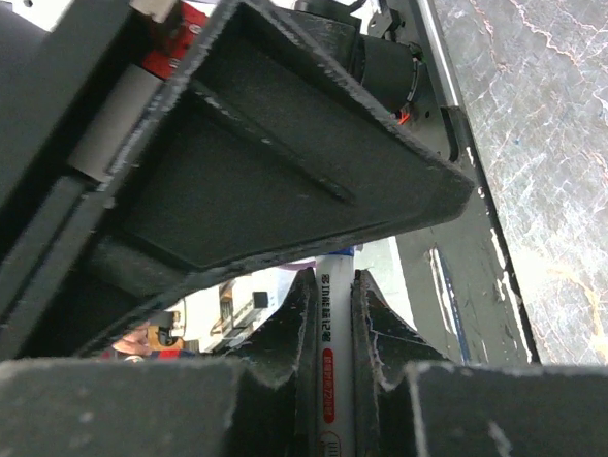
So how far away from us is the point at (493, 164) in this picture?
12.4 in.
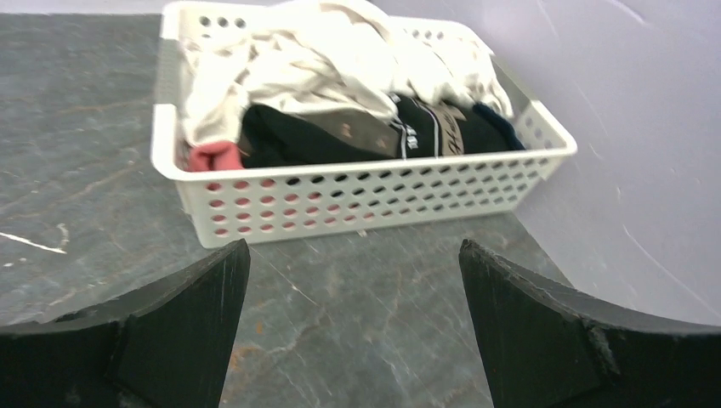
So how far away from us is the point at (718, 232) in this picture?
9.6 in.
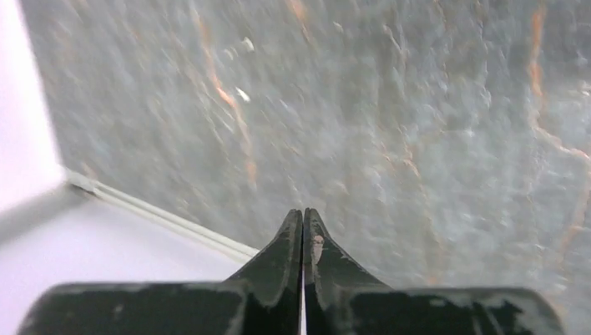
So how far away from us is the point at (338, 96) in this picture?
12.0 in.
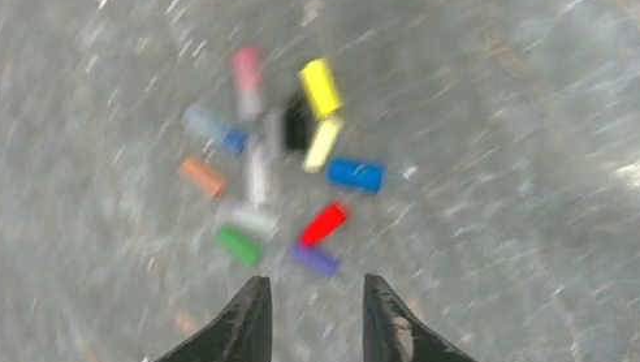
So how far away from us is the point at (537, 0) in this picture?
11.5 in.
